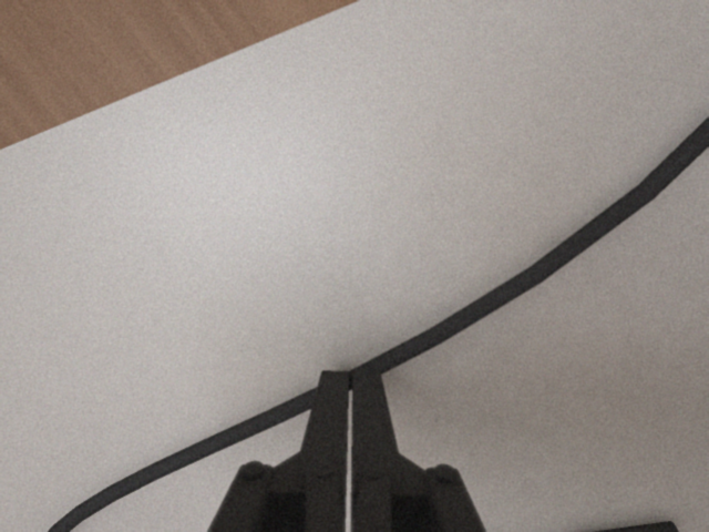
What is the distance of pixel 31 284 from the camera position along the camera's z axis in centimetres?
15.1

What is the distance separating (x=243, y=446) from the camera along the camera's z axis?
0.161m

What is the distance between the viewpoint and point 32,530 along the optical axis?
0.174 metres

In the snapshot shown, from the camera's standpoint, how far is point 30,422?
6.43 inches

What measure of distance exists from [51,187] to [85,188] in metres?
0.012

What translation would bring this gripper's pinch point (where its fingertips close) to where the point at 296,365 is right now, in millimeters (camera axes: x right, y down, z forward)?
(-19, -5, 8)

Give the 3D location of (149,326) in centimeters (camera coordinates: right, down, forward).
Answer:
(-7.3, 2.1, 15.2)

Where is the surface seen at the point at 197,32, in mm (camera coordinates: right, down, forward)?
(-48, -71, 131)

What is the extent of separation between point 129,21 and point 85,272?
0.083 metres

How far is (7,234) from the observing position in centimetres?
14.7

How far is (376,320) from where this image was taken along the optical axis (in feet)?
0.483

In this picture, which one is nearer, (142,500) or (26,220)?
(26,220)

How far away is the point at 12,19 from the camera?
0.436 feet

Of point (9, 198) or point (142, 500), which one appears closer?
point (9, 198)

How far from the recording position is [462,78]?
0.423ft

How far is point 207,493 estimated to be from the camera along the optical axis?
0.166 metres

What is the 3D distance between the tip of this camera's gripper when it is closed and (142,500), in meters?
0.100

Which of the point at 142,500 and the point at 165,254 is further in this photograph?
the point at 142,500

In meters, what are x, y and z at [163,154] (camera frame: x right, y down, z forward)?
(-0.062, -0.036, 0.139)

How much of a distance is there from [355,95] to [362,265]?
5.3 cm

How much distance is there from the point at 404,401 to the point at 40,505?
0.500 feet

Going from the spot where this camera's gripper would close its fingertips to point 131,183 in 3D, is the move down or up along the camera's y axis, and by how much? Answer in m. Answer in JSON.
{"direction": "up", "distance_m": 0.067}

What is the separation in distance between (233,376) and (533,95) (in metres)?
0.136

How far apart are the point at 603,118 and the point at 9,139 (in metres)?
0.189
